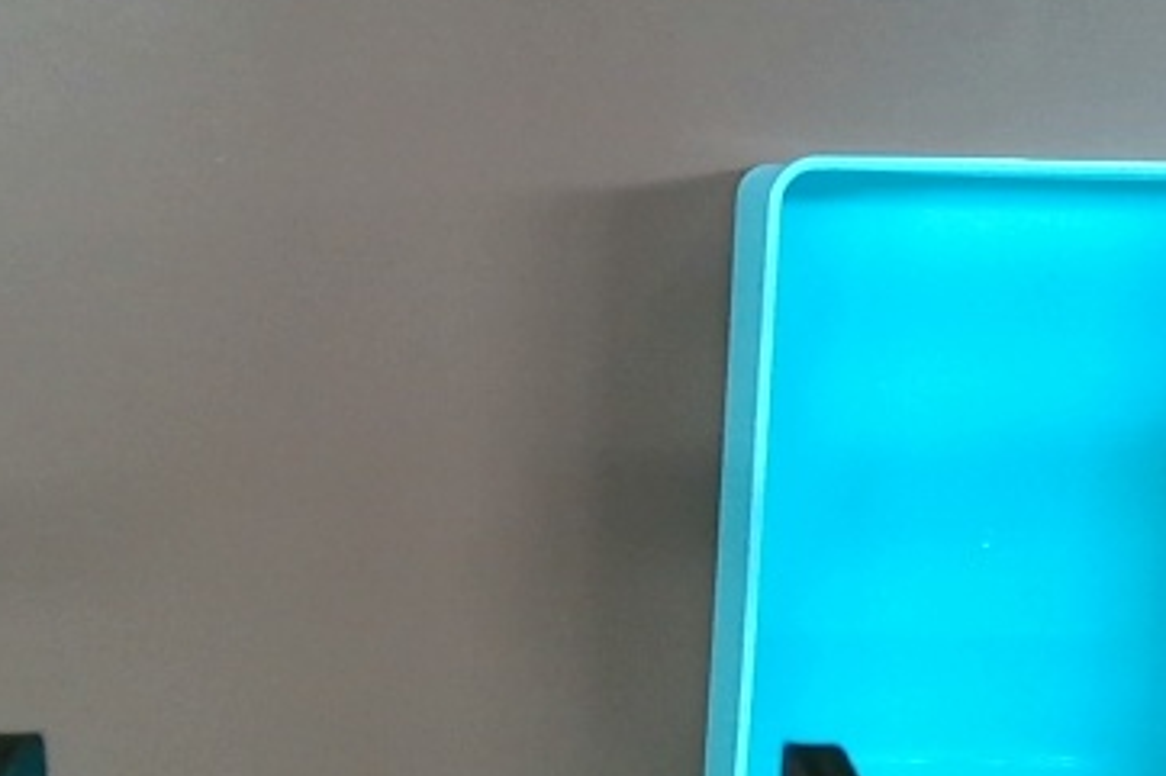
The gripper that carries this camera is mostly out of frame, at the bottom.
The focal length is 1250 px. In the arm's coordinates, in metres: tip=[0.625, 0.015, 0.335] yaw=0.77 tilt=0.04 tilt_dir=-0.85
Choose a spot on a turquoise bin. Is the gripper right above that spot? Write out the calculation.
Turquoise bin: at (1103, 449)
Going straight down, the gripper lands at: (473, 333)
Error right in the picture ≈ 0.256 m
Error up in the picture ≈ -0.052 m
Picture right, in the arm's axes = (cos(yaw), sin(yaw)) = (cos(0.77), sin(0.77)) = (0.718, 0.696)
Picture up, in the arm's axes = (-sin(yaw), cos(yaw)) = (-0.696, 0.718)
Move = error right × picture right + error up × picture up = 0.256 × (0.718, 0.696) + (-0.052) × (-0.696, 0.718) = (0.220, 0.141) m
Target = tip + move = (0.625, 0.015) + (0.220, 0.141) = (0.845, 0.156) m
Length of the move = √(0.220² + 0.141²) = 0.261 m
Lined up (within 0.02 m)? 0.261 ≥ 0.02, so no
